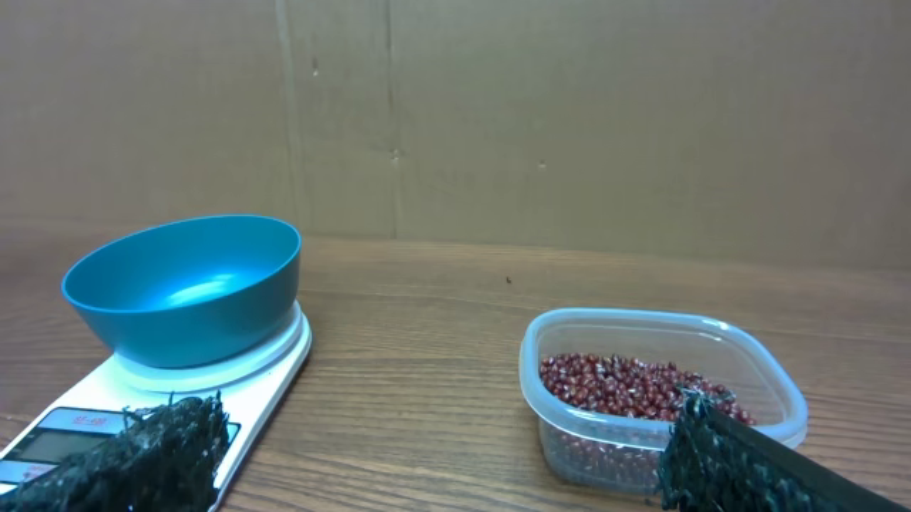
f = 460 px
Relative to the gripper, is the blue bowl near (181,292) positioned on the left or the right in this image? Left
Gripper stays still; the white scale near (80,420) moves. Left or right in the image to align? Right
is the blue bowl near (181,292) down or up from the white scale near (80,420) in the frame Up
